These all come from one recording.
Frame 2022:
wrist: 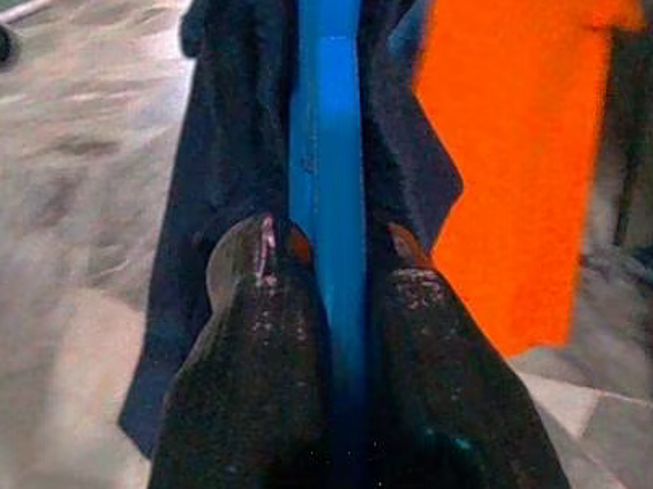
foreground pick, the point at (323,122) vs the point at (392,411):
the point at (392,411)
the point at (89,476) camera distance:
905 mm
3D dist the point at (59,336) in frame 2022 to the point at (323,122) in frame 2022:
1131 mm
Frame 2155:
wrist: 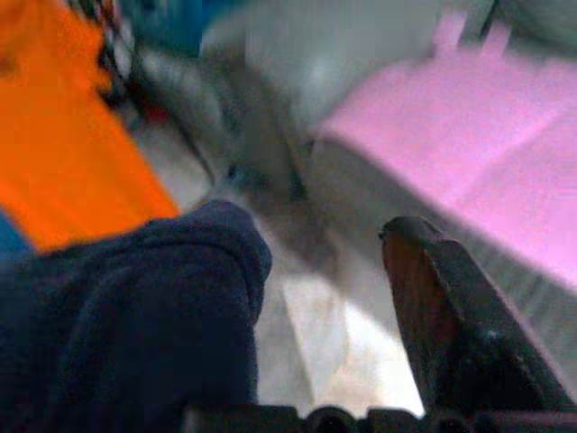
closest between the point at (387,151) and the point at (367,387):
the point at (387,151)
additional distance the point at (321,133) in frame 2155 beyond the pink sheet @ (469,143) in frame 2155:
83 mm
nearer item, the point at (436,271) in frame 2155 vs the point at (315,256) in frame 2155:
the point at (436,271) in frame 2155
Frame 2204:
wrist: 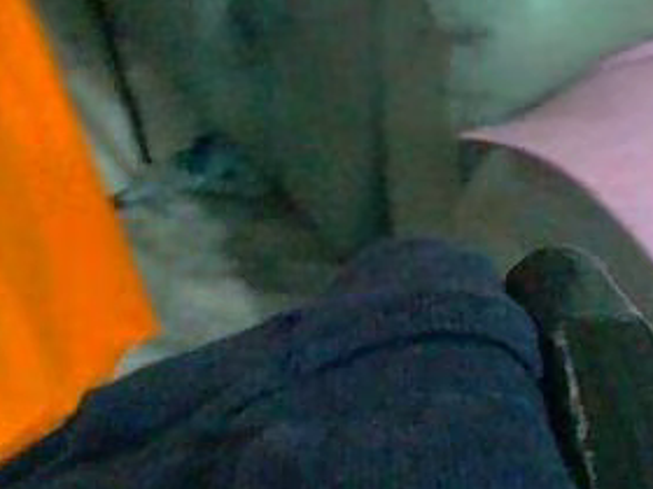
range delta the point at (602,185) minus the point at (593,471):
478 mm
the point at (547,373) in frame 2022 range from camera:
1017 mm
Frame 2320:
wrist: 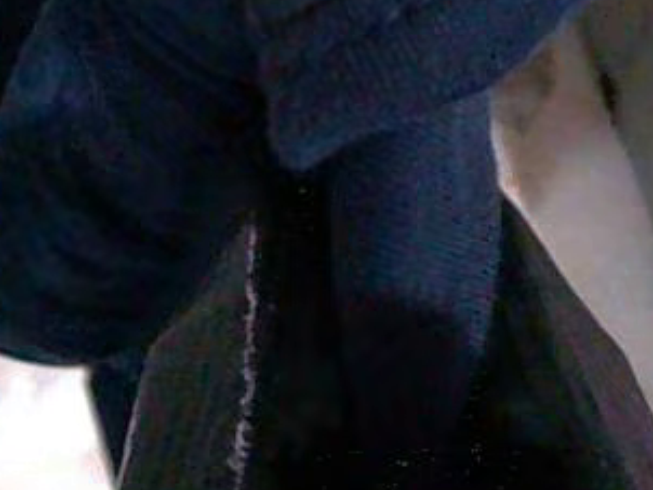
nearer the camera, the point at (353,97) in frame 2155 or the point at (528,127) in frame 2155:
the point at (528,127) in frame 2155
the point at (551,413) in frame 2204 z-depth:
71 mm
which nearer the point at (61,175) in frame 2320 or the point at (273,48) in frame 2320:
the point at (273,48) in frame 2320
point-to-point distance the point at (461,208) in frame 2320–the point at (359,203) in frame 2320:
8 mm
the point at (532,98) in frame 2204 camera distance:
630 mm
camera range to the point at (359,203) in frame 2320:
67 mm
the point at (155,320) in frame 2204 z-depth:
1025 mm
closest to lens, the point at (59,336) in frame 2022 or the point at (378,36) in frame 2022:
the point at (378,36) in frame 2022
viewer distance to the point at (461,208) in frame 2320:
68 mm
